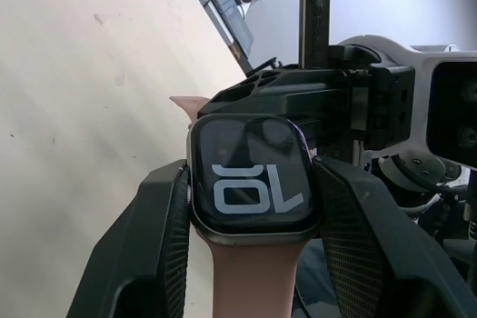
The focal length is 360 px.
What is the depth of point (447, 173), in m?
0.280
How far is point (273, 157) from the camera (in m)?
0.100
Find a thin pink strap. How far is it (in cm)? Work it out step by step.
Location: (254, 276)
Edges: (213, 296), (291, 297)
Span in pixels = sqrt((291 - 213)**2 + (297 - 296)**2) = 78 px
Real span ~ 2.0 cm
Depth = focal length * real span / span in pixels = 360 * 2.0 / 78 = 9.2 cm
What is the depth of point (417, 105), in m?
0.153
